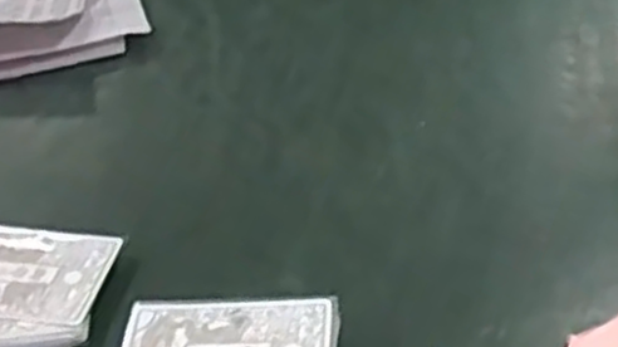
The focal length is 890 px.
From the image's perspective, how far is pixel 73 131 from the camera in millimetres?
528

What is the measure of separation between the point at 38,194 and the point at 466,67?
0.249 meters

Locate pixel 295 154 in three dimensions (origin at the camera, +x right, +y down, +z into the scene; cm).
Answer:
(-0.6, -1.1, 49.8)

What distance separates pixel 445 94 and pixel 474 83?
0.019 m

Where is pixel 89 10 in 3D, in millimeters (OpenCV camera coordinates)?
(-139, -105, 606)

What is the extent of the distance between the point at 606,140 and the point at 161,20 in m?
0.296

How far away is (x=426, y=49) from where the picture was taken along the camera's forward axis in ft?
1.795

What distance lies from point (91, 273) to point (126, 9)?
22.4cm

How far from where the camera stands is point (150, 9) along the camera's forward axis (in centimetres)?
60.8

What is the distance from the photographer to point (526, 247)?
1.414 feet

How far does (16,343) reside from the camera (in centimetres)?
42.5

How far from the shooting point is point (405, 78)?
1.750 ft

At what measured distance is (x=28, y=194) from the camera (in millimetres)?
495

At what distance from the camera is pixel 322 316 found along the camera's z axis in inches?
15.10

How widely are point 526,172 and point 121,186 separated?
0.215 metres

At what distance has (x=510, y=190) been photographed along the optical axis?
45.9 centimetres

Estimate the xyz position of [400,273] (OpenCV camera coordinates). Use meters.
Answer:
(0.045, 0.048, 0.429)
